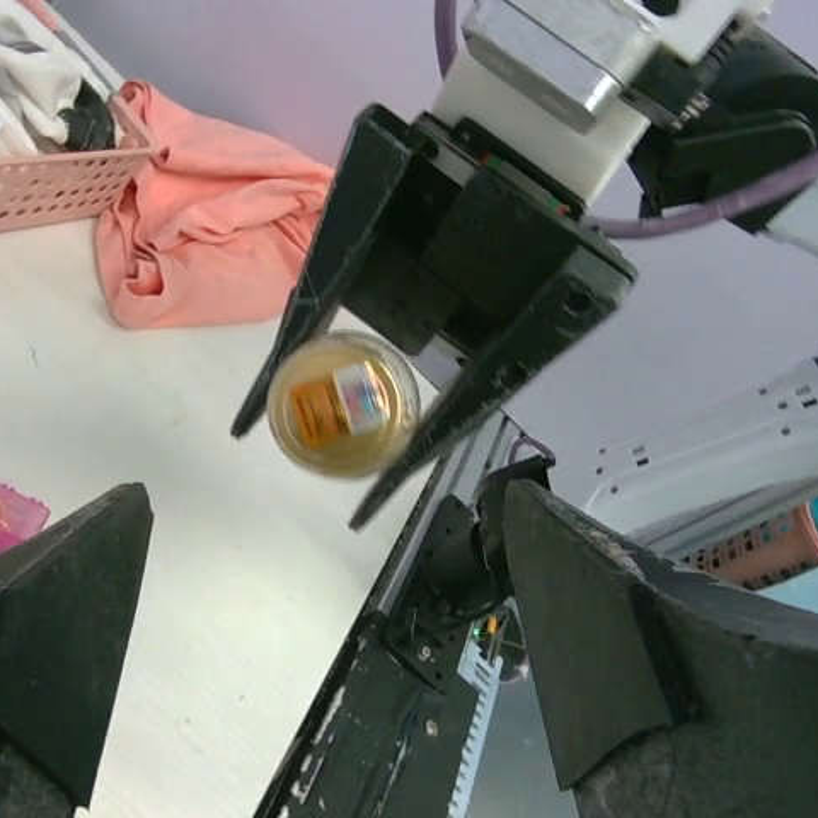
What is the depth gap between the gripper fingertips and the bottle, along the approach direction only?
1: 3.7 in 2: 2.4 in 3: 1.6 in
3
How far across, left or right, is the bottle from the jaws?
right 0.2 in
